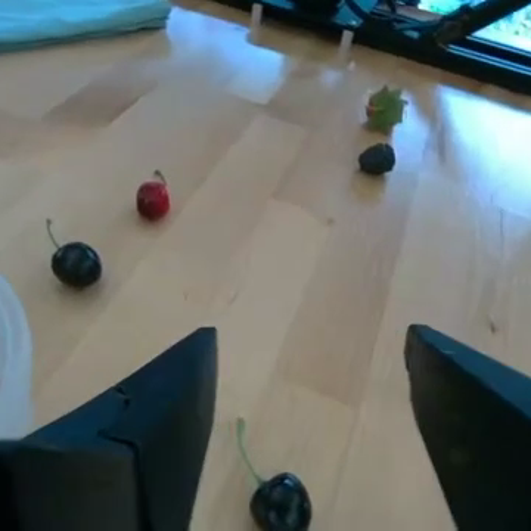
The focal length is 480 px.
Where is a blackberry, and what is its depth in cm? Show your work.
Location: (375, 157)
Edge pixels: (359, 159), (396, 159)
Span in pixels = 396 - 359 = 37 px
Actual span ~ 2.8 cm
Distance = focal length * actual span / span in pixels = 480 * 2.8 / 37 = 36.3 cm
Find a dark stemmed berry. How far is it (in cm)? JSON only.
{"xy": [280, 500], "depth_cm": 18.7}
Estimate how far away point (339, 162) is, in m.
0.376
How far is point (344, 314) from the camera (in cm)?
27.4
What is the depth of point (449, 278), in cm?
30.7
